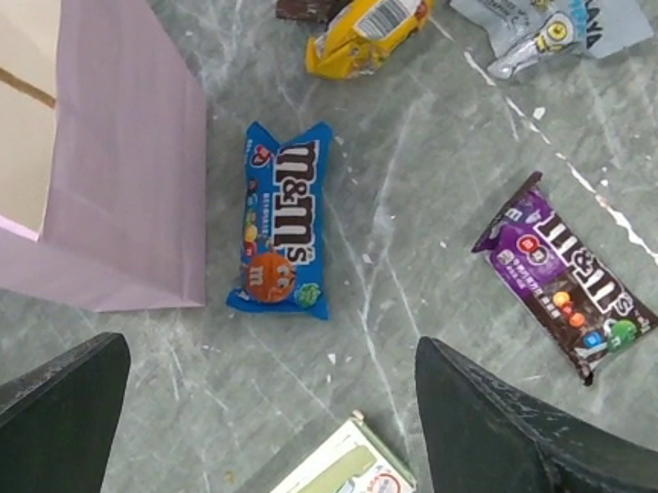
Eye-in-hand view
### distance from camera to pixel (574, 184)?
38.3 cm

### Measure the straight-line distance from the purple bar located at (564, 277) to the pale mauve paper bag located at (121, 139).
25.2 cm

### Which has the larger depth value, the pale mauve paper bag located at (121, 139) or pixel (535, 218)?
pixel (535, 218)

